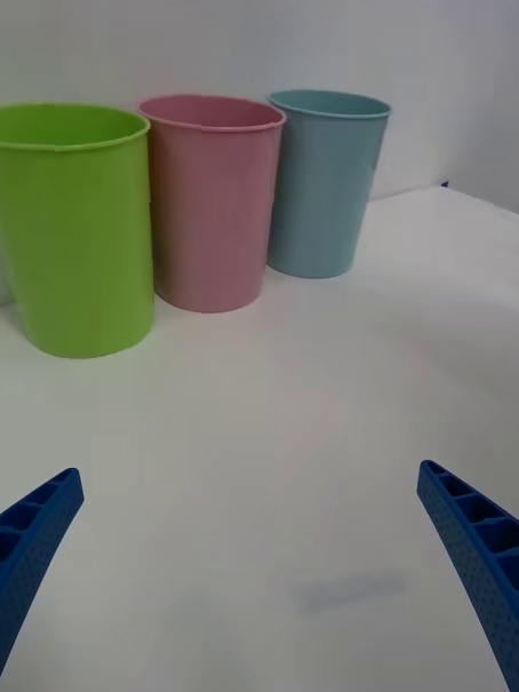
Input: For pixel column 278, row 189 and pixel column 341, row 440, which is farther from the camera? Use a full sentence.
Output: For pixel column 278, row 189 versus pixel column 341, row 440, the deeper object is pixel column 278, row 189.
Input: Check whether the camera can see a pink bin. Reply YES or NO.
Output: YES
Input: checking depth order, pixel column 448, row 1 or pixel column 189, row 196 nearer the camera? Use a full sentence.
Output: Between pixel column 448, row 1 and pixel column 189, row 196, the one that comes first in depth is pixel column 189, row 196.
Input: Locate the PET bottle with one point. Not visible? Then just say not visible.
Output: not visible
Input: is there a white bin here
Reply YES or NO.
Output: NO
